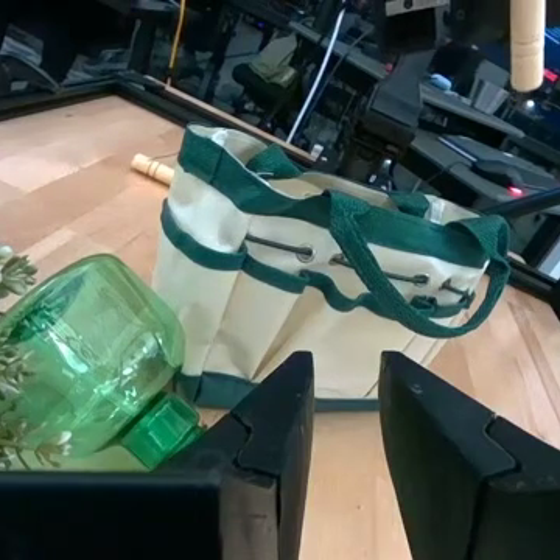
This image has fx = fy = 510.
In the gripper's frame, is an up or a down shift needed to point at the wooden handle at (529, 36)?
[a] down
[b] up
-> [b]
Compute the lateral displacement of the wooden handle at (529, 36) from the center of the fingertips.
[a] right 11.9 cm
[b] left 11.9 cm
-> [a]
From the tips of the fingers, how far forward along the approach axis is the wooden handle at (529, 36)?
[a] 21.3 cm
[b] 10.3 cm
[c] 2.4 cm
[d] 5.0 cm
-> [a]
